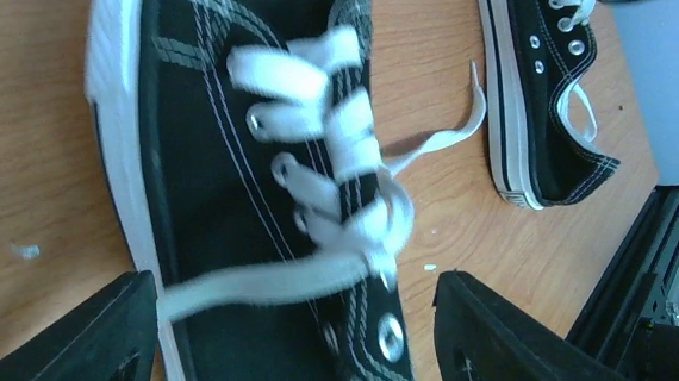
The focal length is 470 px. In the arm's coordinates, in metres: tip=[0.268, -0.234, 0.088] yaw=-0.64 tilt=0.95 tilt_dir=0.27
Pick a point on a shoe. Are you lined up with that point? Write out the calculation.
Shoe: at (548, 163)
Spot straight below the gripper: (201, 290)
Gap right in the image ≈ 0.236 m
Gap up in the image ≈ 0.063 m
Image right, in the arm's axes = (cos(yaw), sin(yaw)) = (cos(-0.64), sin(-0.64)) = (0.802, -0.597)
Image up, in the arm's axes = (-sin(yaw), cos(yaw)) = (0.597, 0.802)
Move = gap right × image right + gap up × image up = 0.236 × (0.802, -0.597) + 0.063 × (0.597, 0.802) = (0.227, -0.090) m
Target = tip + move = (0.268, -0.234) + (0.227, -0.090) = (0.495, -0.324) m
Length of the move = √(0.227² + (-0.090)²) = 0.244 m
Lined up (within 0.02 m)? 0.244 ≥ 0.02, so no
